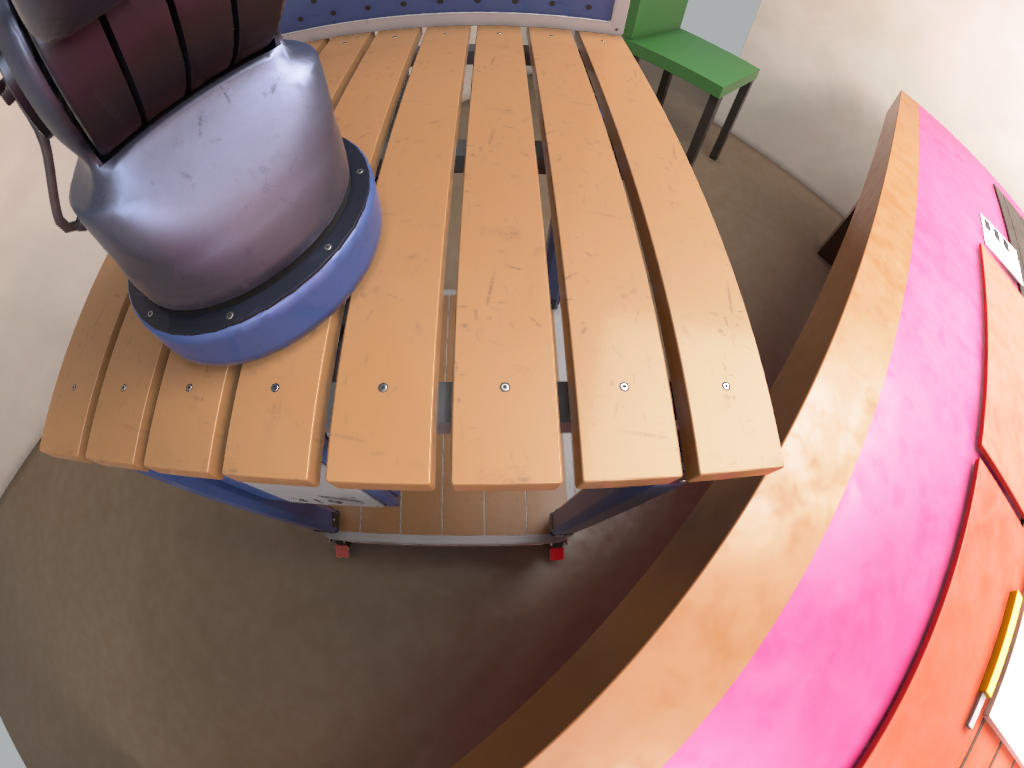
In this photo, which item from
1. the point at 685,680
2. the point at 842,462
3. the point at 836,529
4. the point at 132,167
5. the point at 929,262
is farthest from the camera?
the point at 929,262

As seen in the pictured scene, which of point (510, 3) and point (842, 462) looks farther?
point (510, 3)

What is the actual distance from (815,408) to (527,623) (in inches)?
33.11

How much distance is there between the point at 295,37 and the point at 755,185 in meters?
1.870

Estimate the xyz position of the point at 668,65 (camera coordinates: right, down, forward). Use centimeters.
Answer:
(53.2, -108.2, 115.3)

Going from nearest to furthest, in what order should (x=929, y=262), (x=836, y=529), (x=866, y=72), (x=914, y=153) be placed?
(x=836, y=529) < (x=929, y=262) < (x=914, y=153) < (x=866, y=72)

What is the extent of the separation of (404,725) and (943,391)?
1.196 meters

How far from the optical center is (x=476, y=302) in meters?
0.270

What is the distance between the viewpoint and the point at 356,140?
338 mm

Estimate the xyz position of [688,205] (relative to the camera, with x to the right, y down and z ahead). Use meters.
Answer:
(0.145, -0.147, 0.322)

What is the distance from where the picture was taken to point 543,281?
0.280 meters

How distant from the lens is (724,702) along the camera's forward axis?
8.86 inches

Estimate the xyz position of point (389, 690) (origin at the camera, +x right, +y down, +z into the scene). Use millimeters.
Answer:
(-289, 723, 834)

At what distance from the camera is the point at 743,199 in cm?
156.2

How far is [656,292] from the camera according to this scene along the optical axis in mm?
298

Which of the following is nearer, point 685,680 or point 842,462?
point 685,680

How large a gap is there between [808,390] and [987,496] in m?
0.308

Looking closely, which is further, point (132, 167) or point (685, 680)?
point (685, 680)

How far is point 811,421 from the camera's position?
1.032 ft

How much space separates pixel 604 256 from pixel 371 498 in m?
0.361

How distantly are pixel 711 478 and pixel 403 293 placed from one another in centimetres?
22.4

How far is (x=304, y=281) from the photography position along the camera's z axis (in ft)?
0.734

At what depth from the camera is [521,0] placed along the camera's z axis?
0.429 metres
